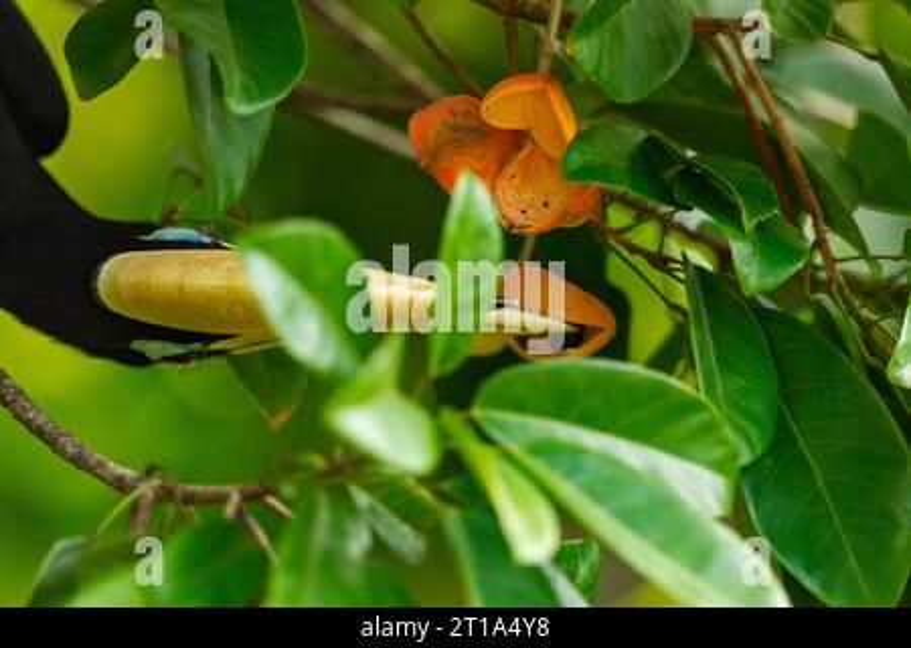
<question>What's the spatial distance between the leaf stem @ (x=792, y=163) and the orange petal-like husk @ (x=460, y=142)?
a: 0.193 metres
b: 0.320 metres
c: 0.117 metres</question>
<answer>c</answer>
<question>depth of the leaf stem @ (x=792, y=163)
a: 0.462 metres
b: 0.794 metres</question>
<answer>b</answer>
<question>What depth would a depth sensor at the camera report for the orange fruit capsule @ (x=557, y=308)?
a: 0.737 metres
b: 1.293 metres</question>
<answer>a</answer>
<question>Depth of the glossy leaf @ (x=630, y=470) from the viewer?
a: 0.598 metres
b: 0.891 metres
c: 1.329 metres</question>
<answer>a</answer>
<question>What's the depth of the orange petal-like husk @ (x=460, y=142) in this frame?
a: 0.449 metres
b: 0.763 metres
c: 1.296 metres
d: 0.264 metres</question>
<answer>b</answer>
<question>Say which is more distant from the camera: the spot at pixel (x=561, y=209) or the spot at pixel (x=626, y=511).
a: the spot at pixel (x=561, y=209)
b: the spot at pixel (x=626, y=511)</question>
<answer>a</answer>
